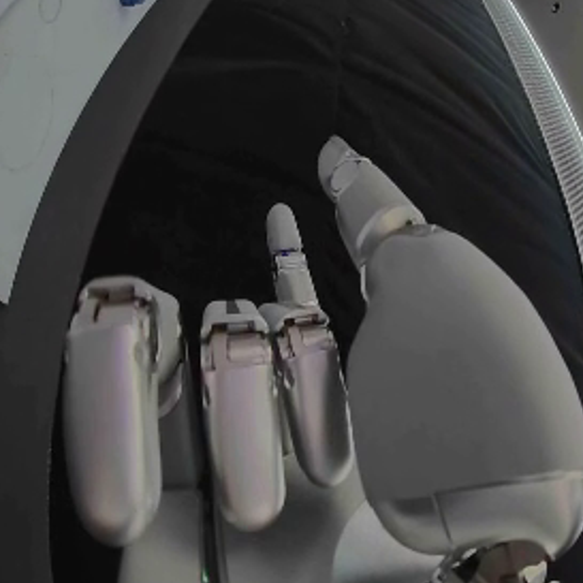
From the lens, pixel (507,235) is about 30.5 inches away.
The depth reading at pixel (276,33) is 30.0 inches.
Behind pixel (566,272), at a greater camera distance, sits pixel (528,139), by 9.0 inches.
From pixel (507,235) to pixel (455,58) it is 33.6 inches.
